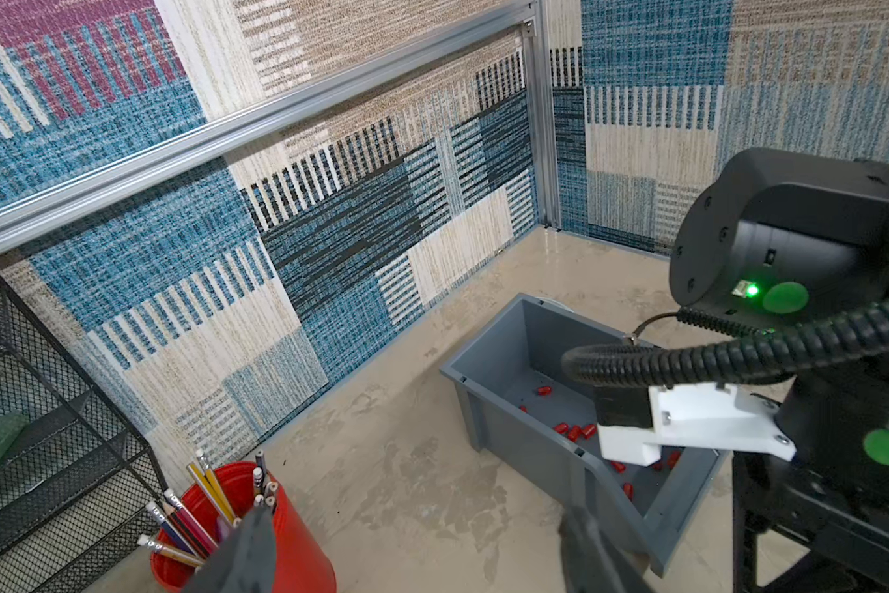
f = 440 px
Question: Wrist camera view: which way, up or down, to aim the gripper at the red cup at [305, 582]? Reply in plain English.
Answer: In the wrist camera image, pointing straight at the red cup at [305, 582] requires the gripper to move down.

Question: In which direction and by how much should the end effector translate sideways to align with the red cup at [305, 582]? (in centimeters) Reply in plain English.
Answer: Compared with the fingertips, the red cup at [305, 582] sits off to the side by 10.2 centimeters left.

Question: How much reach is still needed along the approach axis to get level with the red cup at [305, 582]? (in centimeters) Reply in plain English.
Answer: To be level with the red cup at [305, 582], the gripper must still advance 16.9 centimeters.

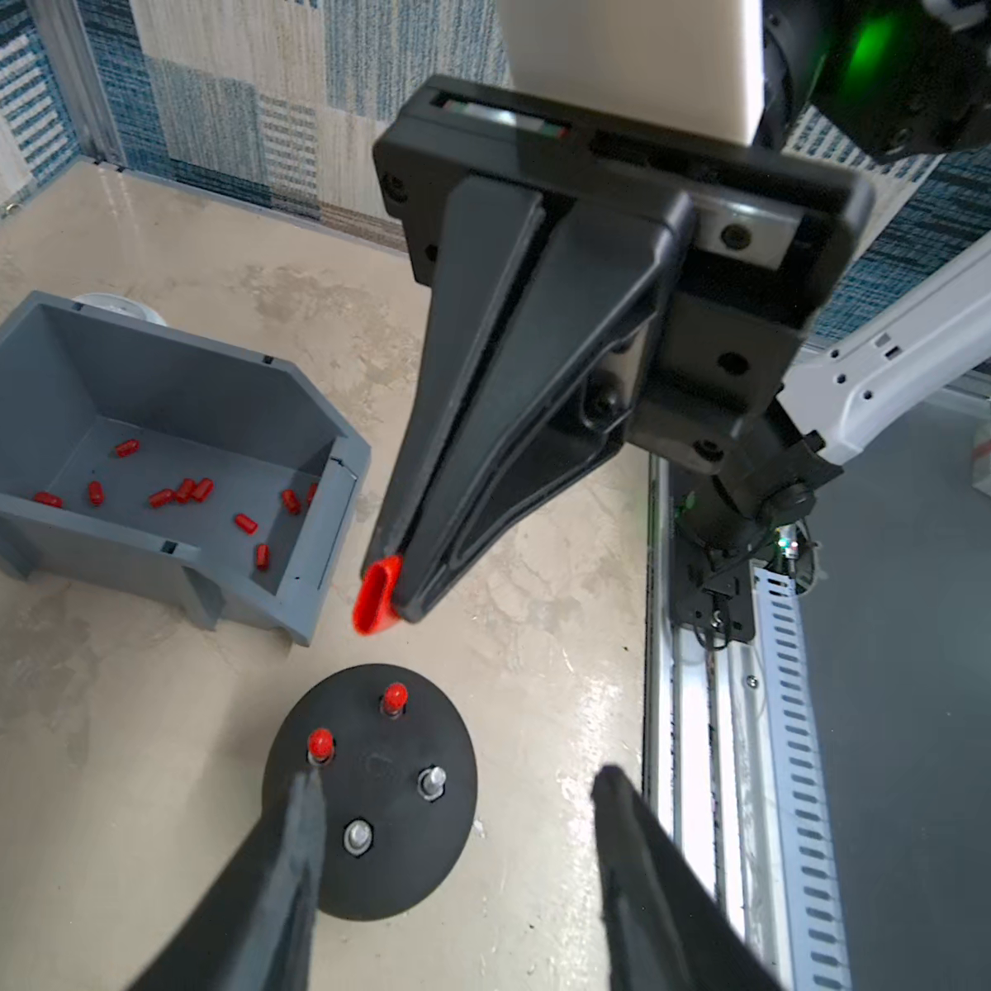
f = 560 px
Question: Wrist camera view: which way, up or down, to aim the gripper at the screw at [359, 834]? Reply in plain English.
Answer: In the wrist camera image, pointing straight at the screw at [359, 834] requires the gripper to move down.

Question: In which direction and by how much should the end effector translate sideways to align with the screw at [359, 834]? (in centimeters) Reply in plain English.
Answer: Compared with the fingertips, the screw at [359, 834] sits off to the side by 4.9 centimeters left.

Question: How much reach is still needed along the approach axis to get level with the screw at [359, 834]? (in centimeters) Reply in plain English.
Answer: To be level with the screw at [359, 834], the gripper must still advance 10.3 centimeters.

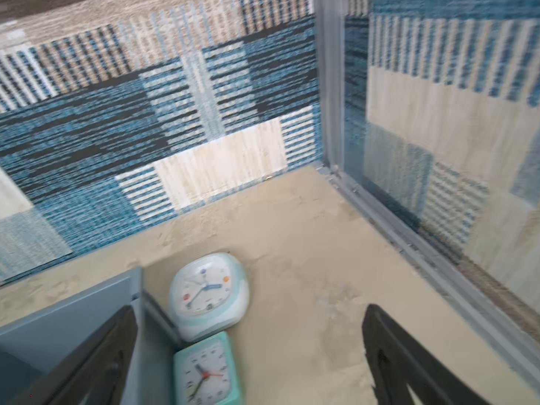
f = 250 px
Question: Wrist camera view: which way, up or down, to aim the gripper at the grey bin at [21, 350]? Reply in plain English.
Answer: In the wrist camera image, pointing straight at the grey bin at [21, 350] requires the gripper to move down.

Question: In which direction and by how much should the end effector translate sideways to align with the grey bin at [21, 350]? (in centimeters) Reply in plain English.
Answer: Compared with the fingertips, the grey bin at [21, 350] sits off to the side by 23.2 centimeters left.

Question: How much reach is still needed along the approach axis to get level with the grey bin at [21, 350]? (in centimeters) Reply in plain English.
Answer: To be level with the grey bin at [21, 350], the gripper must still advance 8.9 centimeters.

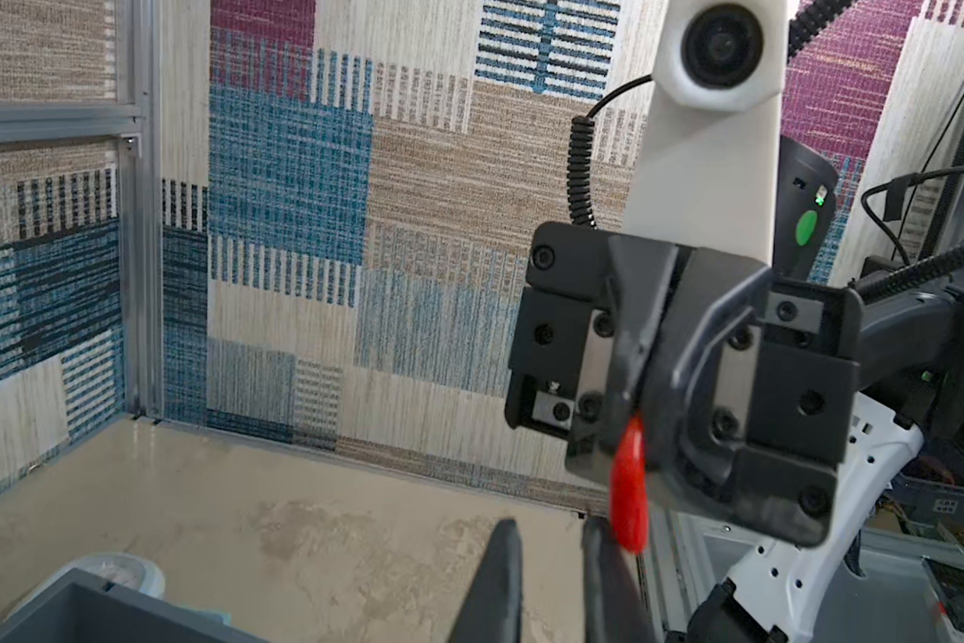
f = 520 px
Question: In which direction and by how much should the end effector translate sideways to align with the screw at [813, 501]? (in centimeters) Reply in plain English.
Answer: Compared with the fingertips, the screw at [813, 501] sits off to the side by 6.8 centimeters right.

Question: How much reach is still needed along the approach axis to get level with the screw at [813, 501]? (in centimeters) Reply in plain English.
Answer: To be level with the screw at [813, 501], the gripper must still advance 3.3 centimeters.

